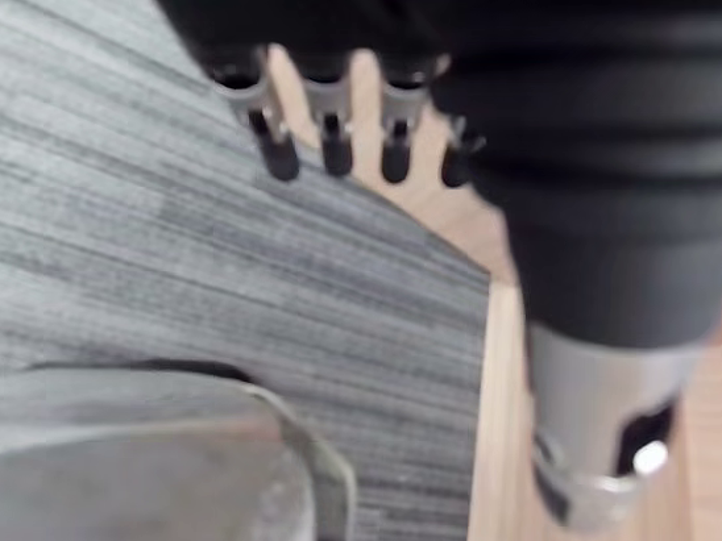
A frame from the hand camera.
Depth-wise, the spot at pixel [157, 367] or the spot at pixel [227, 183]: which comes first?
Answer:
the spot at pixel [157, 367]
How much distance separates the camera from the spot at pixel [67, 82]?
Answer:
~435 millimeters
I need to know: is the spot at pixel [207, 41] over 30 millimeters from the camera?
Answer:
yes
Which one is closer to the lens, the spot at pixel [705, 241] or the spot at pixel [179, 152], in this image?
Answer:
the spot at pixel [705, 241]
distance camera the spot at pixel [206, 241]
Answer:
~447 millimeters
